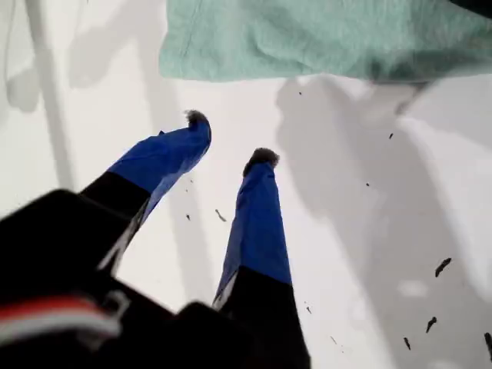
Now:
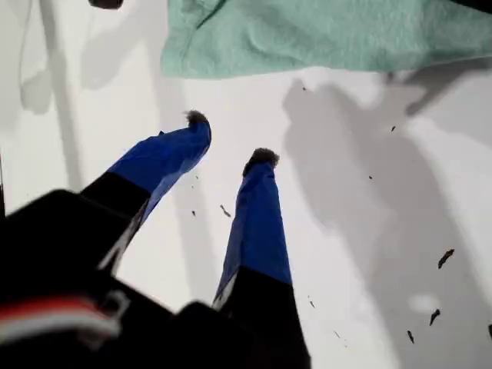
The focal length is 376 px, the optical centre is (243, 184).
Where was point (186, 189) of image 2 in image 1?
[179, 192]
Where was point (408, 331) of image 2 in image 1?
[405, 338]
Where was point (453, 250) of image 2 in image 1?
[450, 259]
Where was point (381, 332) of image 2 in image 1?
[378, 338]
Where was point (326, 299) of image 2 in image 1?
[322, 304]
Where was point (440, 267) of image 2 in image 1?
[437, 275]
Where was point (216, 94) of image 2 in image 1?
[209, 96]
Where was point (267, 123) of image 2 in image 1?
[262, 126]
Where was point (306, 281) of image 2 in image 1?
[302, 286]
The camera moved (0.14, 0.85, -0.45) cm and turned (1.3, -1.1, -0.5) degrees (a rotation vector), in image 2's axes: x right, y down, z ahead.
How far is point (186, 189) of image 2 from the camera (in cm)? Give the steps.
In image 1: (179, 192)
Lens distortion: small
With the camera's turn undone = (179, 192) rotated by (-1.3, 1.1, 0.5) degrees = (186, 200)
Parallax in y = 200 - 189 = 11 px
Pixels from centre = 200 - 184 = 16 px
Depth = (focal length * move down - pixels from centre * move ahead) / parallax = (376 * 0.85 - 16 * (-0.45)) / 11 = (319.6 - (-7.2)) / 11 = 326.8 / 11 = 29.7 cm
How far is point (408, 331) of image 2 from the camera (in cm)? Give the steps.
In image 1: (405, 338)
Lens distortion: small
With the camera's turn undone = (405, 338) rotated by (-1.3, 1.1, 0.5) degrees = (414, 351)
Parallax in y = 351 - 331 = 20 px
Pixels from centre = 351 - 184 = 167 px
Depth = (focal length * move down - pixels from centre * move ahead) / parallax = (376 * 0.85 - 167 * (-0.45)) / 20 = (319.6 - (-75.15)) / 20 = 394.75 / 20 = 19.7 cm
